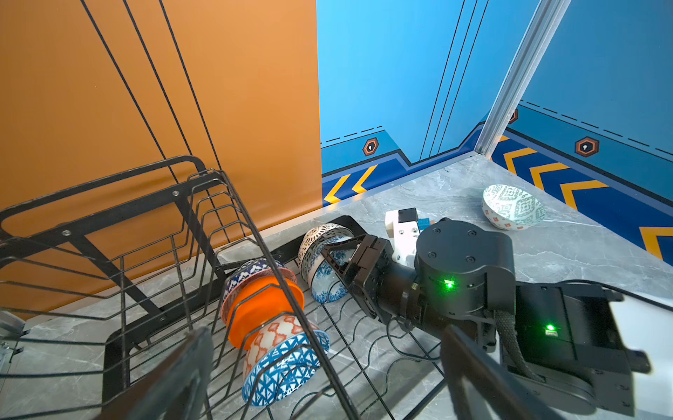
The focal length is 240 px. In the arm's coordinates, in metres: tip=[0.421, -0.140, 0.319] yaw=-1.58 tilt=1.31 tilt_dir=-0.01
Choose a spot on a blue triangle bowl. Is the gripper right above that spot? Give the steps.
Blue triangle bowl: at (287, 371)
Spot straight below the gripper: (326, 384)
Error right in the image ≈ -0.055 m
Error up in the image ≈ 0.067 m
Image right, in the arm's axes = (cos(yaw), sin(yaw)) = (cos(-1.58), sin(-1.58)) = (-0.009, -1.000)
Image up, in the arm's axes = (-sin(yaw), cos(yaw)) = (1.000, -0.009)
Move = error right * image right + error up * image up = -0.055 * (-0.009, -1.000) + 0.067 * (1.000, -0.009) = (0.067, 0.054) m
Goal = tip + move = (0.421, -0.140) + (0.067, 0.054) = (0.488, -0.086) m
Length of the move = sqrt(0.067^2 + 0.054^2) = 0.086 m
Lined up (within 0.02 m)? 0.086 >= 0.02, so no
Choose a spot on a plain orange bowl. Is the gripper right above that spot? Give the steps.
Plain orange bowl: at (265, 305)
Spot straight below the gripper: (326, 384)
Error right in the image ≈ -0.082 m
Error up in the image ≈ 0.118 m
Image right, in the arm's axes = (cos(yaw), sin(yaw)) = (cos(-1.58), sin(-1.58)) = (-0.009, -1.000)
Image up, in the arm's axes = (-sin(yaw), cos(yaw)) = (1.000, -0.009)
Move = error right * image right + error up * image up = -0.082 * (-0.009, -1.000) + 0.118 * (1.000, -0.009) = (0.119, 0.081) m
Goal = tip + move = (0.421, -0.140) + (0.119, 0.081) = (0.540, -0.059) m
Length of the move = sqrt(0.119^2 + 0.081^2) = 0.144 m
Lined up (within 0.02 m)? 0.144 >= 0.02, so no
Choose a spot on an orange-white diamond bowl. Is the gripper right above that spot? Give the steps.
Orange-white diamond bowl: at (280, 334)
Spot straight below the gripper: (326, 384)
Error right in the image ≈ -0.053 m
Error up in the image ≈ 0.076 m
Image right, in the arm's axes = (cos(yaw), sin(yaw)) = (cos(-1.58), sin(-1.58)) = (-0.009, -1.000)
Image up, in the arm's axes = (-sin(yaw), cos(yaw)) = (1.000, -0.009)
Move = error right * image right + error up * image up = -0.053 * (-0.009, -1.000) + 0.076 * (1.000, -0.009) = (0.076, 0.052) m
Goal = tip + move = (0.421, -0.140) + (0.076, 0.052) = (0.497, -0.088) m
Length of the move = sqrt(0.076^2 + 0.052^2) = 0.092 m
Lined up (within 0.02 m)? 0.092 >= 0.02, so no
